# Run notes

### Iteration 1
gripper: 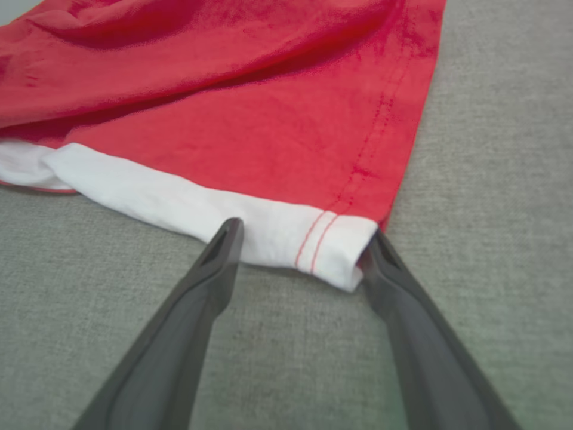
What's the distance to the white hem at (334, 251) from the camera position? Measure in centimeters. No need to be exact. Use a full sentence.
The white hem at (334, 251) has a depth from the camera of 9 centimetres.
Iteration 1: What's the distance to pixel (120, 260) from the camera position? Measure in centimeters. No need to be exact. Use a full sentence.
The distance between the lens and pixel (120, 260) is 12 centimetres.

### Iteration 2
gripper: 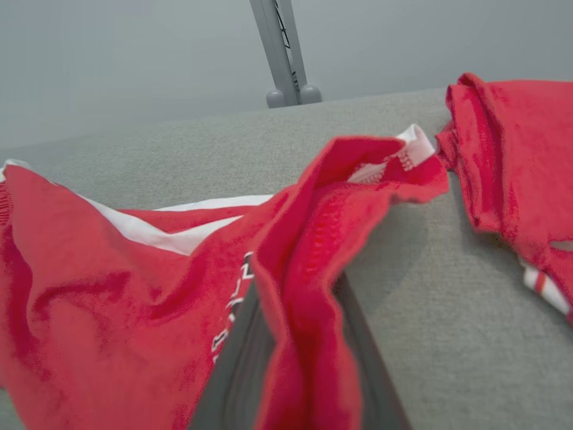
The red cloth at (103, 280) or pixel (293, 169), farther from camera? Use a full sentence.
Looking at the red cloth at (103, 280) and pixel (293, 169), the one further back is pixel (293, 169).
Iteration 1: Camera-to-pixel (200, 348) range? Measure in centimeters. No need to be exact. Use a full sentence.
In camera coordinates, pixel (200, 348) has a depth of 7 centimetres.

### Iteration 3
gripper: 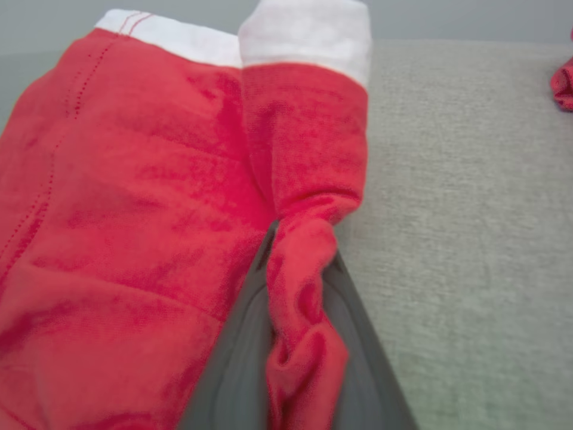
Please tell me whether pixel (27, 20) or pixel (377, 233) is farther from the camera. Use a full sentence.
Between pixel (27, 20) and pixel (377, 233), the object deeper in the scene is pixel (27, 20).
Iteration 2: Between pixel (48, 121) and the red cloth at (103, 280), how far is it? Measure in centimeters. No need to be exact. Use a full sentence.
The segment joining the red cloth at (103, 280) and pixel (48, 121) has a length of 88 centimetres.
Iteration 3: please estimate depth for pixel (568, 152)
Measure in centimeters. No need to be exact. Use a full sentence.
Looking through the camera, pixel (568, 152) is about 13 centimetres away.
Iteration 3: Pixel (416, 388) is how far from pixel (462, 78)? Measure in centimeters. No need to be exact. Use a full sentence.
Measured in 3D, the distance from pixel (462, 78) to pixel (416, 388) is 19 centimetres.
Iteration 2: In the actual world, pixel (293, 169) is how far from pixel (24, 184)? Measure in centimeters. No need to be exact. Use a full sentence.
distance from pixel (293, 169) to pixel (24, 184) is roughly 16 centimetres
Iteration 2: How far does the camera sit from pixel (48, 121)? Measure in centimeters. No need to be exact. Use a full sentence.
Pixel (48, 121) appears at a camera distance of 77 centimetres.
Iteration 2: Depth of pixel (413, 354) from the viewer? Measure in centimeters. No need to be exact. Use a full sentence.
Pixel (413, 354) sits 12 centimetres from the camera.
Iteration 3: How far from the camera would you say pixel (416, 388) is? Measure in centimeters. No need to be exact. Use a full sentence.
From where the picture was taken, pixel (416, 388) is about 8 centimetres away.
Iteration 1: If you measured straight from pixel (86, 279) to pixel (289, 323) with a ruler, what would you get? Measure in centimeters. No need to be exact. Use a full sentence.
The distance of pixel (86, 279) from pixel (289, 323) is about 9 centimetres.
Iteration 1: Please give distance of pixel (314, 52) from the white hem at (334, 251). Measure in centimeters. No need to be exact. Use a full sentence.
Pixel (314, 52) and the white hem at (334, 251) sit about 11 centimetres from each other.
